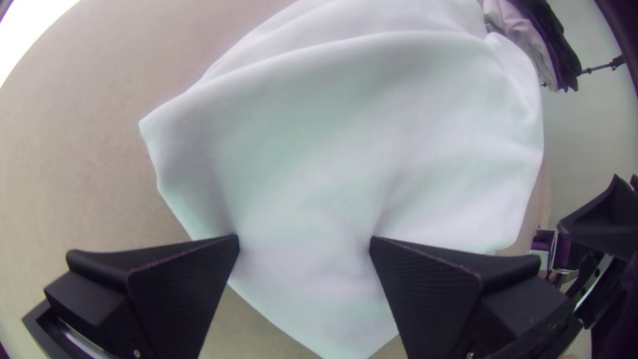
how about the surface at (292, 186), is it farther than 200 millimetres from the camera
no

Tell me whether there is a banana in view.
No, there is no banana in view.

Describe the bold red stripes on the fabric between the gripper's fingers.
The fabric has no red stripes; it is plain and pale.

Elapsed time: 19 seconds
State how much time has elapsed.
The elapsed time is 19 seconds.

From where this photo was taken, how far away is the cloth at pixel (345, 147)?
approx. 115 millimetres

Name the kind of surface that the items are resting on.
a plain beige tabletop

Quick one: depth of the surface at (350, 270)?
approx. 118 millimetres

